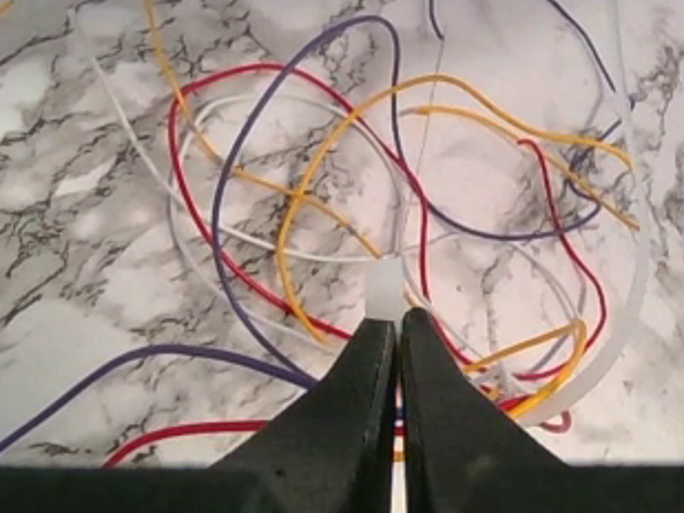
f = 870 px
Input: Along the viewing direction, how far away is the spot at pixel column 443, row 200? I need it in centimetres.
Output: Depth: 31.7 cm.
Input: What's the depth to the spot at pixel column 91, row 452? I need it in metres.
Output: 0.211 m.
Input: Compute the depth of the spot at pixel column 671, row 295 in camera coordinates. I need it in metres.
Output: That's 0.353 m.
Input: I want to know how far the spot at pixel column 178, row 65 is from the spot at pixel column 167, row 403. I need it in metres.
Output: The distance is about 0.120 m.
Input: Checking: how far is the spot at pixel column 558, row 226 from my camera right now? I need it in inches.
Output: Roughly 13.4 in from the viewpoint.
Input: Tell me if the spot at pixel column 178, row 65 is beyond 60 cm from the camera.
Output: no
